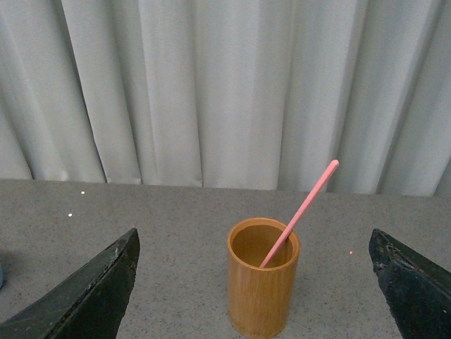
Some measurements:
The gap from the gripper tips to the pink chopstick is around 0.23 m.
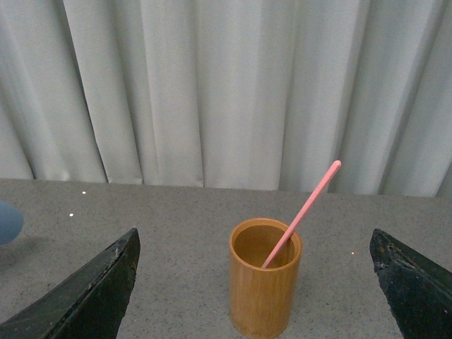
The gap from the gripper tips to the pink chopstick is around 0.23 m.
